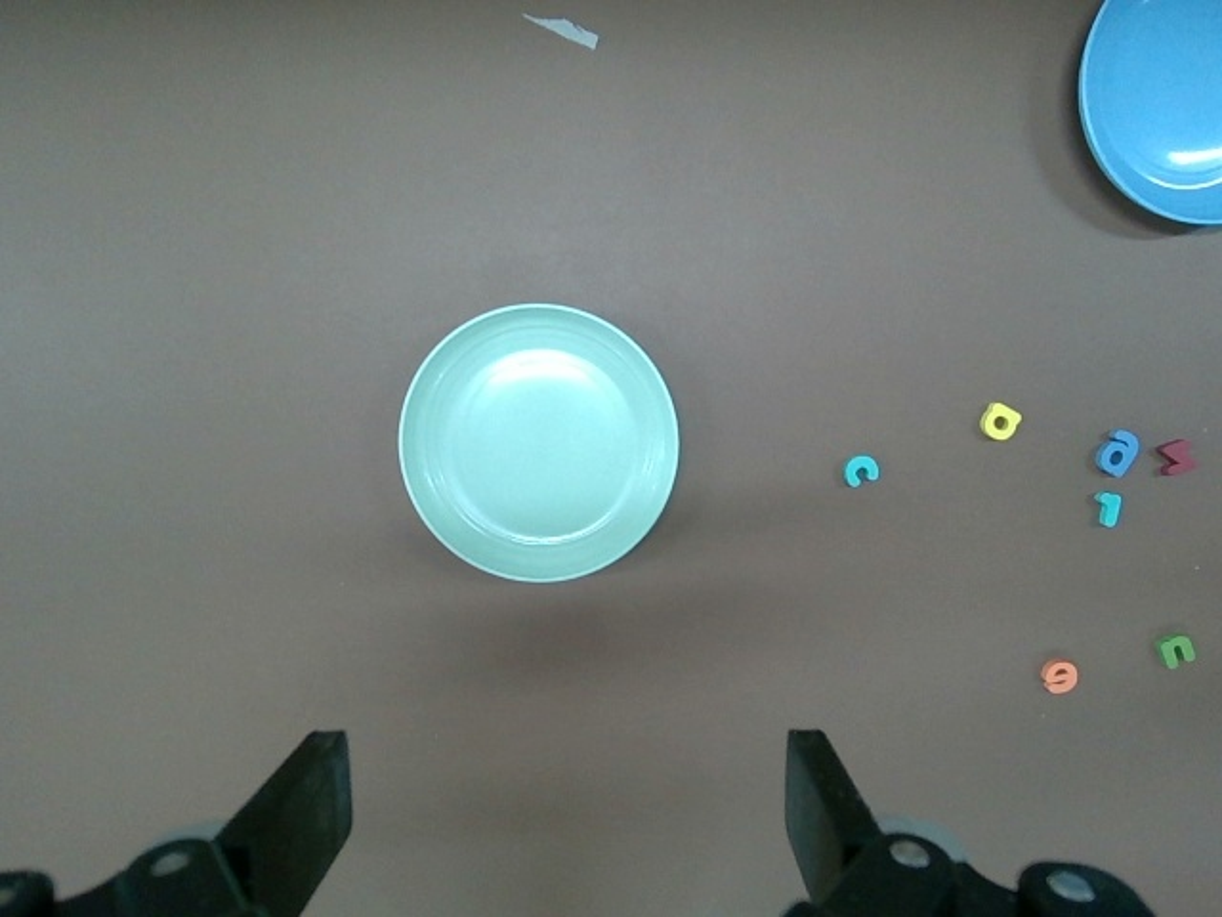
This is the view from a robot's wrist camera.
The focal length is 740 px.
Query: I'd like to know the distance between the green plate at <539, 444> and the blue plate at <1156, 96>. Report lengths in centimeters. Leave out the unit.
Result: 50.9
Query: I need the width of the green plate at <539, 444>. Report lengths in centimeters. Leave out the unit.
Result: 19.8
Query: In this picture, how far from the camera is the green plate at <539, 444> (centimeters)? Leave out the unit.
Result: 54.3
